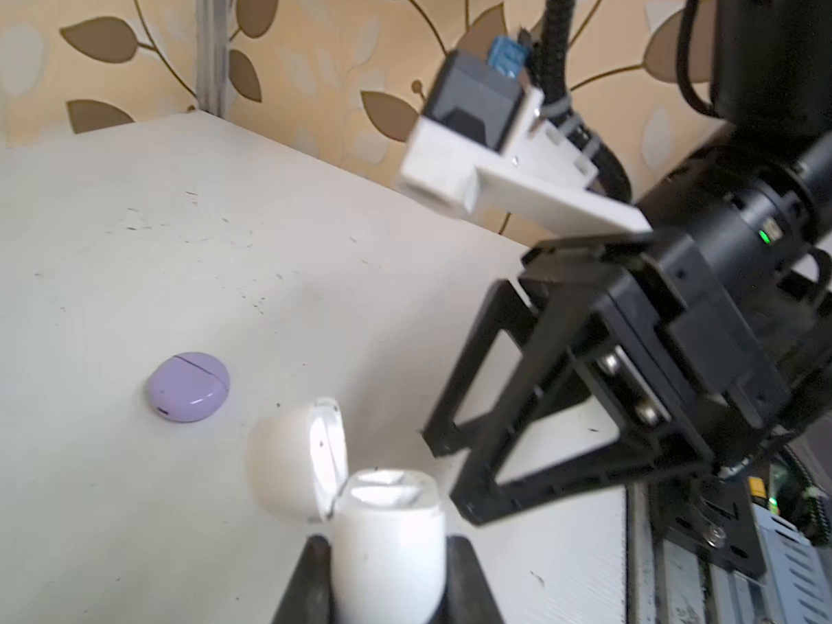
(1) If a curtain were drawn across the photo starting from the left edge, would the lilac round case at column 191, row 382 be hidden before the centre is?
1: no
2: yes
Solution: 2: yes
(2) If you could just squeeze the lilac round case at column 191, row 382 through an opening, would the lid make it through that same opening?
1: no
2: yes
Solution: 2: yes
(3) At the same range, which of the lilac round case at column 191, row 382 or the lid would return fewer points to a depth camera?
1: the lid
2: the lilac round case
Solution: 1: the lid
